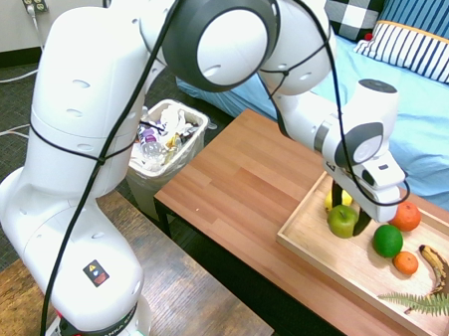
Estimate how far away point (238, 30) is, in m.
0.33
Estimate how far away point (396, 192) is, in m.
0.72
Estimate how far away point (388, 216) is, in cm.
73.2
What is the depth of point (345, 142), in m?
0.63
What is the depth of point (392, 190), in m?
0.72
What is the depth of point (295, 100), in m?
0.69
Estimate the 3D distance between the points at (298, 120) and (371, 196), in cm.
21.4
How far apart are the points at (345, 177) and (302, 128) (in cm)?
19.7
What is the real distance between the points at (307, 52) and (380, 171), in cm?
36.2
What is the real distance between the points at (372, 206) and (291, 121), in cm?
23.2
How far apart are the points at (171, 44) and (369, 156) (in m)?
0.47
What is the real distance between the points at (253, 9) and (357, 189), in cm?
55.7
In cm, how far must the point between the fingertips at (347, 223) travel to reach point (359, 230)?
4.9
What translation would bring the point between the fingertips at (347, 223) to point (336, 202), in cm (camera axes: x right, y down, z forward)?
-2.3, -4.6, 0.6
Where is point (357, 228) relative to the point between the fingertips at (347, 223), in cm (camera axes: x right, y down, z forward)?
0.3, -0.2, -5.3
